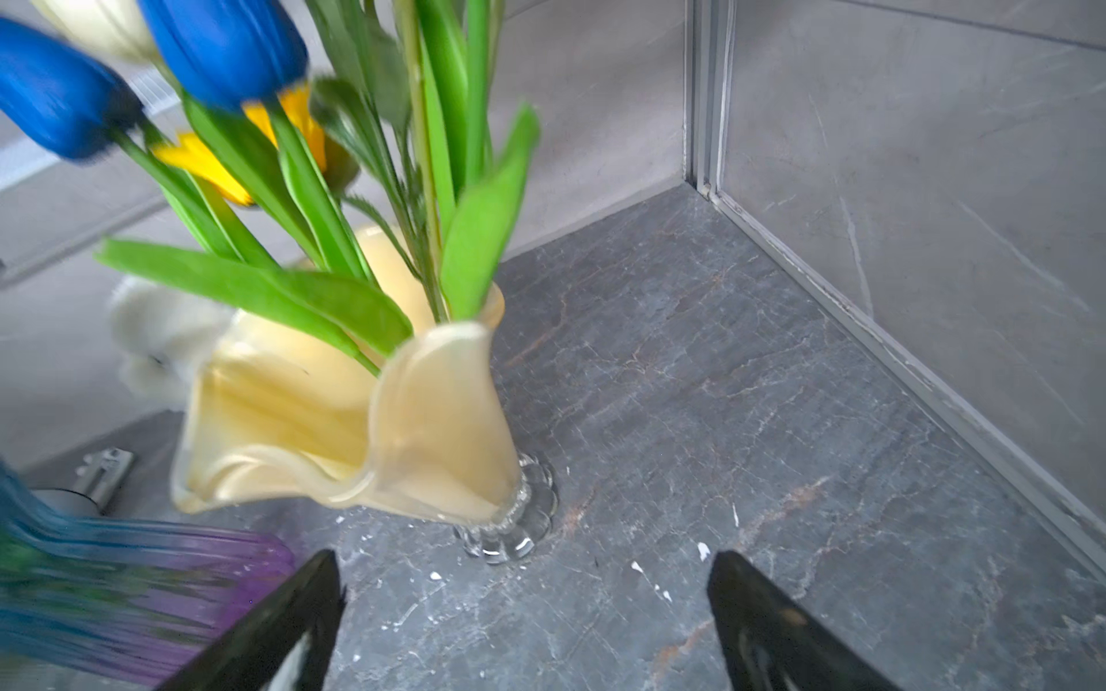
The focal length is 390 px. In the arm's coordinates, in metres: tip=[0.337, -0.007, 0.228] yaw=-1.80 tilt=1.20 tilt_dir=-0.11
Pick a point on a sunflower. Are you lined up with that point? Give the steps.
Sunflower: pixel (190, 156)
Going straight down, the gripper lands at: (631, 655)
Error right in the picture ≈ -0.118 m
Error up in the picture ≈ 0.127 m
Picture right, in the arm's axes = (cos(yaw), sin(yaw)) = (cos(-1.80), sin(-1.80)) = (-0.227, -0.974)
Picture up, in the arm's axes = (-sin(yaw), cos(yaw)) = (0.974, -0.227)
Move = error right * picture right + error up * picture up = -0.118 * (-0.227, -0.974) + 0.127 * (0.974, -0.227) = (0.150, 0.086) m
Target = tip + move = (0.337, -0.007) + (0.150, 0.086) = (0.487, 0.079) m
Length of the move = sqrt(0.150^2 + 0.086^2) = 0.173 m
Lined up (within 0.02 m)? 0.173 >= 0.02, so no
